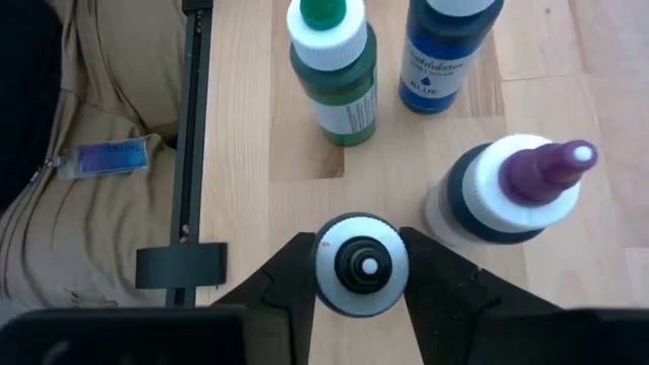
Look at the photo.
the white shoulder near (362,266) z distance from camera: 87 millimeters
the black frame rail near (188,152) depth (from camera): 217 millimeters
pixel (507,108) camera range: 185 millimeters
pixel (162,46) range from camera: 491 millimeters
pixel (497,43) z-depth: 194 millimeters
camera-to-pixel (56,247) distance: 404 millimeters
